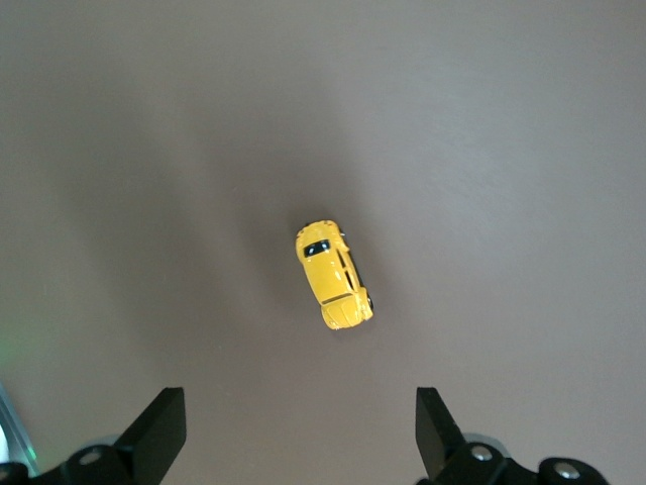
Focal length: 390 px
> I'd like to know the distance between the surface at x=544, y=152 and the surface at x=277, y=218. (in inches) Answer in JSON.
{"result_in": 9.7}
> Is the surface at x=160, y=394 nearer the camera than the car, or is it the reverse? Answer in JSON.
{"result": "surface at x=160, y=394"}
